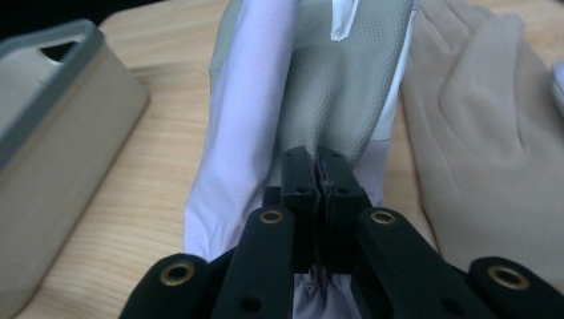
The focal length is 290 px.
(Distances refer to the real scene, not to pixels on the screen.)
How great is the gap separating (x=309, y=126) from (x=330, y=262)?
5.1 cm

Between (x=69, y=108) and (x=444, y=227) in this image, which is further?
(x=69, y=108)

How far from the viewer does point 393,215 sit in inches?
2.84

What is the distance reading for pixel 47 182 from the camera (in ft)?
0.751

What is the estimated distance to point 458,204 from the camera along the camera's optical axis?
160mm

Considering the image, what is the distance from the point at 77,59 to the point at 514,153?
1.073 ft

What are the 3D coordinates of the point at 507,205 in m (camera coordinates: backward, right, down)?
(-0.152, 0.120, 0.024)

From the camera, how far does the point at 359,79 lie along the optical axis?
0.111 metres

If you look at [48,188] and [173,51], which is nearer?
[48,188]

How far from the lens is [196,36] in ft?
1.219

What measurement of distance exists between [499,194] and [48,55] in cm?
43.4

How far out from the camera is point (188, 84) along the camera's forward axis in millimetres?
318

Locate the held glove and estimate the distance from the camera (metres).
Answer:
[333,99], 0.111 metres

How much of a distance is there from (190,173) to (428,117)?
0.186m

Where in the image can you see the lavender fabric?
(246, 100)

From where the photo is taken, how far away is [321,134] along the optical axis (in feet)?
0.371

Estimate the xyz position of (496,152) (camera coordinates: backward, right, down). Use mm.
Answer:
(-168, 126, -4)

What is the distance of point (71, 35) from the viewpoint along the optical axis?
28.8 centimetres

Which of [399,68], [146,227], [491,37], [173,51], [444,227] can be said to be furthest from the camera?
[173,51]
